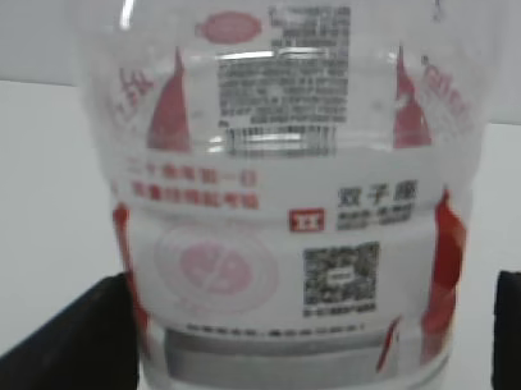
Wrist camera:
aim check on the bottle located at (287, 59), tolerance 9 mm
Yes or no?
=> no
